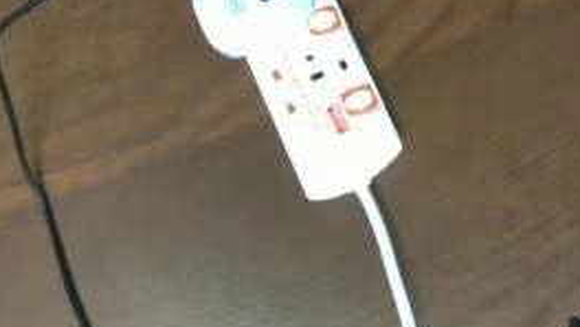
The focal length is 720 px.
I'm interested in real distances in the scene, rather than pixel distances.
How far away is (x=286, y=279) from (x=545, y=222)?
6.33 inches

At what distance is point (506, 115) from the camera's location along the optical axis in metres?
0.459

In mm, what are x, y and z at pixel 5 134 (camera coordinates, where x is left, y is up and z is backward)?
(201, 19, -482)

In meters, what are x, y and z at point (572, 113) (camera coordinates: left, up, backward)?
(-0.170, 0.032, -0.457)

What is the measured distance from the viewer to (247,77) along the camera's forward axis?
471mm

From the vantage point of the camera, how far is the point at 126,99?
0.477 m

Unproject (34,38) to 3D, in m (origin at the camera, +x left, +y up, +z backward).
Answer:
(0.182, 0.088, -0.483)

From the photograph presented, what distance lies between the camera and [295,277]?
46.5cm

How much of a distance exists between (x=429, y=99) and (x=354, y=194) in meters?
0.076

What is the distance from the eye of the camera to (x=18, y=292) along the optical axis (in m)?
0.479

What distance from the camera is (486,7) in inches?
18.20

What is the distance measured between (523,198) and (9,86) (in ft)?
1.140

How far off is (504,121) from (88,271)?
0.285 meters

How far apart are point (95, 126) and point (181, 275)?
116mm

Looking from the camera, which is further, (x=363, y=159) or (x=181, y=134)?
(x=181, y=134)

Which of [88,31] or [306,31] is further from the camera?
[88,31]

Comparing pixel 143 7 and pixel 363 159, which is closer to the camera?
pixel 363 159

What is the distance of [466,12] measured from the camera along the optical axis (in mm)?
463

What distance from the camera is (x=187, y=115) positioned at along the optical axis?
18.63 inches

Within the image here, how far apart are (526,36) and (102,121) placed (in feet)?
0.918

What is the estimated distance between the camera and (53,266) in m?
0.477
